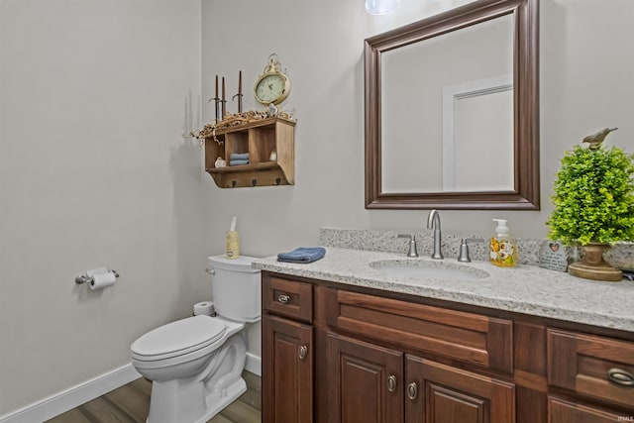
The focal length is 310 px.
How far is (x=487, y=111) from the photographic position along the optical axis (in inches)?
50.4

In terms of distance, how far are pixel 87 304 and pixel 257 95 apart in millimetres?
1635

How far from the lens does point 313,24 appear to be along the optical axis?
177 cm

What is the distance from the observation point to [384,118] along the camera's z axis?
1534mm

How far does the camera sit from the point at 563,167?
3.33 ft

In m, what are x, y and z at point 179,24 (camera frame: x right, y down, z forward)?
(-1.01, -1.38, 2.25)

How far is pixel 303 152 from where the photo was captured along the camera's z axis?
182 cm

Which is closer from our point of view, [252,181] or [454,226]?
[454,226]

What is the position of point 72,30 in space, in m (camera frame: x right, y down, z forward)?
(-1.40, -1.04, 1.75)

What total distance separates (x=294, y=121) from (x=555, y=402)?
164 centimetres

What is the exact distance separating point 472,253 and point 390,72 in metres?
0.94

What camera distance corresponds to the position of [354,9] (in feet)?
5.29

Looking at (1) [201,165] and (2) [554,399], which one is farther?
(1) [201,165]

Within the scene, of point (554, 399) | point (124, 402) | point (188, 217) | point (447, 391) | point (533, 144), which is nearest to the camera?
point (554, 399)

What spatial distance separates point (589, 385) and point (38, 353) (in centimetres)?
232

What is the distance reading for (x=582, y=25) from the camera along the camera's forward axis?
109 cm

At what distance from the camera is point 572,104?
3.64 feet

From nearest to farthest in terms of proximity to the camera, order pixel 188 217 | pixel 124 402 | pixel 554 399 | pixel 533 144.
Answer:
1. pixel 554 399
2. pixel 533 144
3. pixel 124 402
4. pixel 188 217

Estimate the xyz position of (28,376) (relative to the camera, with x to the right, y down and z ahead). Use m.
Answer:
(-1.50, 0.86, 1.58)

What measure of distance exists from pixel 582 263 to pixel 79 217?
237 centimetres

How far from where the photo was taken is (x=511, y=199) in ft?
4.00

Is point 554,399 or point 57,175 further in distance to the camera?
point 57,175

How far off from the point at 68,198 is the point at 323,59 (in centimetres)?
164
